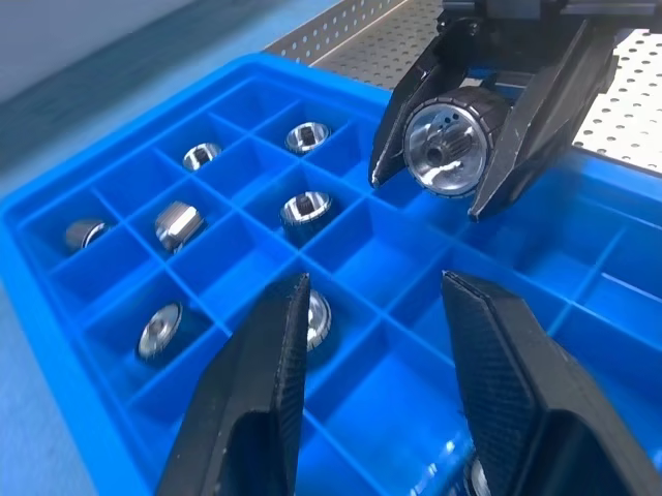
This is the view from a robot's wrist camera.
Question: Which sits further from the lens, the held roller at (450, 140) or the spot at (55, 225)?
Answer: spot at (55, 225)

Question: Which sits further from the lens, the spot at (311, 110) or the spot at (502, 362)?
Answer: spot at (311, 110)

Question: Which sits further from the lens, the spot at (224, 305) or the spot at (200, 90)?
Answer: spot at (200, 90)

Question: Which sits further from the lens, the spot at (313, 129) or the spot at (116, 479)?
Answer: spot at (313, 129)

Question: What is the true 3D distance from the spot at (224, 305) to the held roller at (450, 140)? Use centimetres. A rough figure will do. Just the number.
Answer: 15

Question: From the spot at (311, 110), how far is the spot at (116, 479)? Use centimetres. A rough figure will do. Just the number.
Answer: 25

